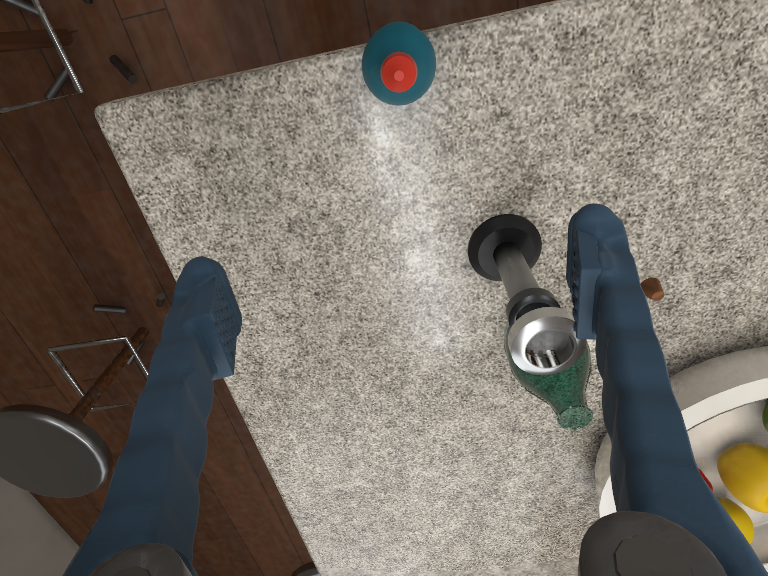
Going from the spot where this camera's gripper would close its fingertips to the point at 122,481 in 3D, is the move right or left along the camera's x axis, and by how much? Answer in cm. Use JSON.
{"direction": "left", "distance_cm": 5.6}

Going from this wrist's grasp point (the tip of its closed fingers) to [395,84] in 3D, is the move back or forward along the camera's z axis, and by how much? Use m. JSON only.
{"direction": "forward", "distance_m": 0.210}

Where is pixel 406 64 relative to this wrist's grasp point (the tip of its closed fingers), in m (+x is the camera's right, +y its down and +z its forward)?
(0.015, -0.175, 0.204)

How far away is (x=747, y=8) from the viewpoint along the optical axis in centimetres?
49.2

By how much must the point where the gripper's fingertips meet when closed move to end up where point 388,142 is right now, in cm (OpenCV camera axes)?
(0.2, -17.2, 39.6)

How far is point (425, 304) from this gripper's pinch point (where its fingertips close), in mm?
520

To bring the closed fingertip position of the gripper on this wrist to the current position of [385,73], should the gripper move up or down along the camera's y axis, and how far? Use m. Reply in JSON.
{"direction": "up", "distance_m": 0.170}

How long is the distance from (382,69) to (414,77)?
28mm

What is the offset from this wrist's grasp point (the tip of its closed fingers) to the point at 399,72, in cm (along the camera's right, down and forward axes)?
(0.9, -16.8, 20.1)

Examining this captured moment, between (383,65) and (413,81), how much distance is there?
28 millimetres

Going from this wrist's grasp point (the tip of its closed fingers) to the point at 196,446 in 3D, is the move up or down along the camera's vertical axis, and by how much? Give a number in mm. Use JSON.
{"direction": "down", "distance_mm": 47}

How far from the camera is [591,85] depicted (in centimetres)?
53.4

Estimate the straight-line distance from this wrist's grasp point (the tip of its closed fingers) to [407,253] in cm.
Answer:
47.6

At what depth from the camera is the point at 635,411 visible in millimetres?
88

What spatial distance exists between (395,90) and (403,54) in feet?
0.093

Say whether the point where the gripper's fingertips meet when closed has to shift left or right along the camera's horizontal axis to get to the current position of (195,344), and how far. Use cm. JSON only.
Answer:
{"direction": "left", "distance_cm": 6.0}

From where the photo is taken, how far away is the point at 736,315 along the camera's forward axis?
0.688 metres

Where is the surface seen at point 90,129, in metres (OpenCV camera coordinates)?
(-0.953, -0.514, 1.507)

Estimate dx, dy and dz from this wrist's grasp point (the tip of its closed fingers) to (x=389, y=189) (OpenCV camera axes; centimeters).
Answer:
(0.3, -12.0, 42.7)

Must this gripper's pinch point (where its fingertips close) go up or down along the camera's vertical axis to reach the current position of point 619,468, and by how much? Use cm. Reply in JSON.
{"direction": "down", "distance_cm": 4.2}
